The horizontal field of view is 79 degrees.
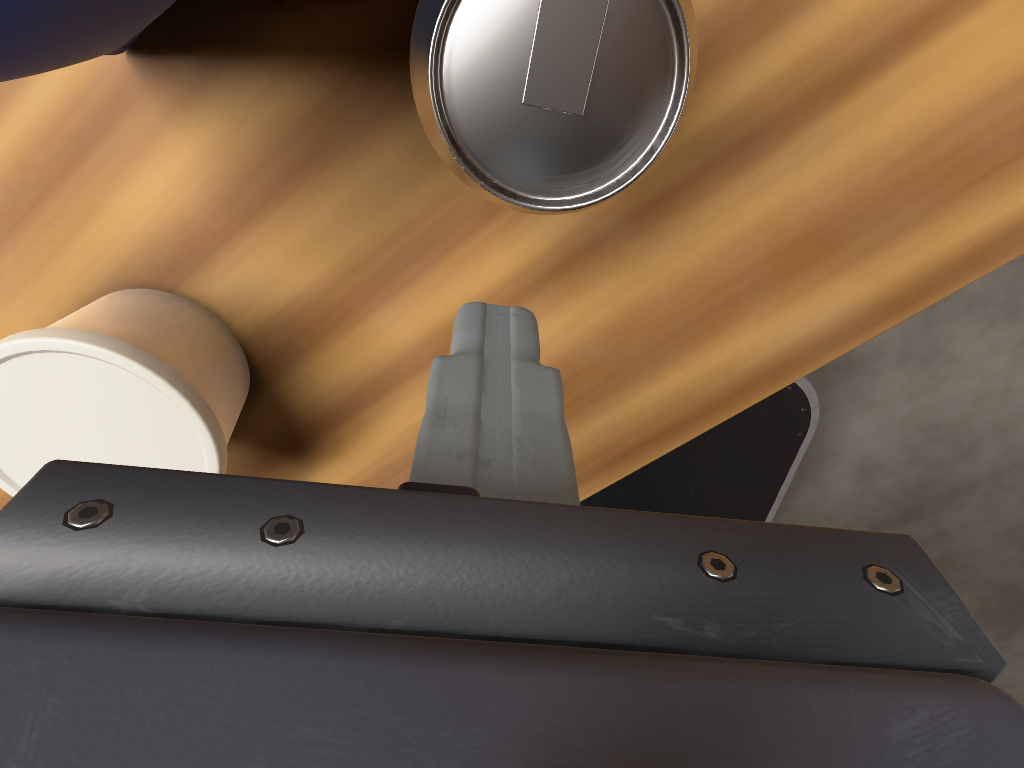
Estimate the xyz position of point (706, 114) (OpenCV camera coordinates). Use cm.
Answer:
(8.1, -11.2, 25.8)

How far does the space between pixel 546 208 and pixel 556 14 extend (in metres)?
0.040

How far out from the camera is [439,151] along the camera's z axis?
0.501 ft

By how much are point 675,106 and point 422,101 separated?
5.8 cm

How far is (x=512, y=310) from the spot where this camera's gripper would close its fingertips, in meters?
0.012

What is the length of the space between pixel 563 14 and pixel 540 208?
1.57 inches

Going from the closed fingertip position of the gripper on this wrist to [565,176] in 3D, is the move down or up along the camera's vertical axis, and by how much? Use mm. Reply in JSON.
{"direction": "up", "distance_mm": 37}

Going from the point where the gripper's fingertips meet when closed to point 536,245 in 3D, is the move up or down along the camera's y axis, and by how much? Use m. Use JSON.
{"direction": "up", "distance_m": 0.052}

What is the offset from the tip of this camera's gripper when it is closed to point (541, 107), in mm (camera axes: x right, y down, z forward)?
(11, -49, -26)

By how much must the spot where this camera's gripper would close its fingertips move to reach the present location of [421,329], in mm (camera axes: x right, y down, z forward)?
(-41, -15, 147)

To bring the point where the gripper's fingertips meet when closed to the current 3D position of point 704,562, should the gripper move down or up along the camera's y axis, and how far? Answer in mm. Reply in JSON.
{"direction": "down", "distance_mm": 33}

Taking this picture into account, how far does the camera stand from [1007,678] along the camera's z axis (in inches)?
73.99

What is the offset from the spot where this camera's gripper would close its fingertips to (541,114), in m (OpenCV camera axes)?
(0.011, -0.048, -0.024)

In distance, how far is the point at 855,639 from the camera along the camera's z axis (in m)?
0.067

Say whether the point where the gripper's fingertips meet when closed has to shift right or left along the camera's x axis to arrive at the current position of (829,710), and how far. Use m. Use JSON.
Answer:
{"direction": "right", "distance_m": 0.035}

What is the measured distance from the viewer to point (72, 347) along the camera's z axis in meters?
0.233

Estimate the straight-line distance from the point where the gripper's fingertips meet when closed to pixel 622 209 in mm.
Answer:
144

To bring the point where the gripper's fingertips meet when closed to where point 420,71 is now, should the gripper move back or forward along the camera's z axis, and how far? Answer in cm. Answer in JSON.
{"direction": "back", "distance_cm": 2.4}

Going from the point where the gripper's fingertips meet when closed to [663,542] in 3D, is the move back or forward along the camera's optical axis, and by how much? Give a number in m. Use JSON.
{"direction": "back", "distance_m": 0.088}

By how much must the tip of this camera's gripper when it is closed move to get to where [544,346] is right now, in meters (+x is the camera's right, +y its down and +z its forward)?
(0.021, -0.007, 0.153)
